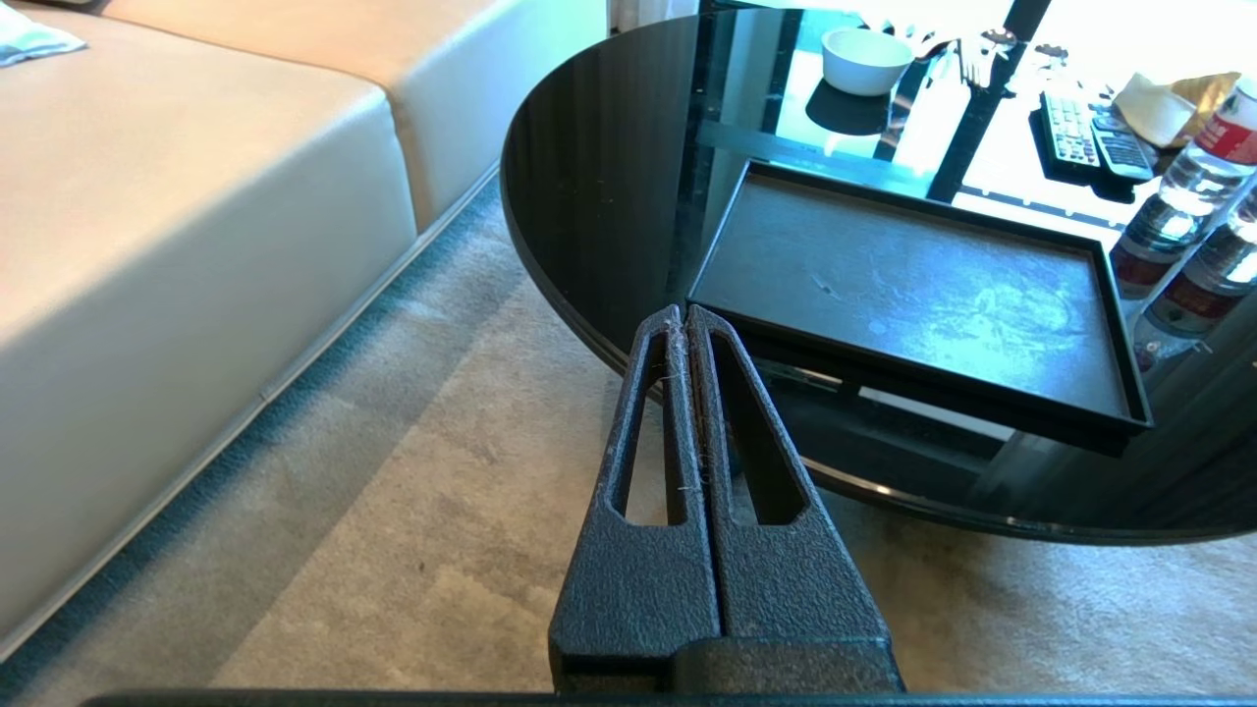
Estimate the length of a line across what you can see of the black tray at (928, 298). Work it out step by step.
True span ≈ 35.8 cm
Edge pixels: (715, 239), (1132, 355)
Span in pixels = sqrt((1132 - 715)^2 + (355 - 239)^2) = 433 px
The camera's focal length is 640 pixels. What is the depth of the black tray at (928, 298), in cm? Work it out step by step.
Depth = focal length * true span / span in pixels = 640 * 35.8 / 433 = 52.9 cm
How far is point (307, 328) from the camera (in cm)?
87.5
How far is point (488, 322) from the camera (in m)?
1.15
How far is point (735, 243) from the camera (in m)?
0.61
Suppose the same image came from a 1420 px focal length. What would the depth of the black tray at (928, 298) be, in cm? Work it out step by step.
Depth = focal length * true span / span in pixels = 1420 * 35.8 / 433 = 117.4 cm
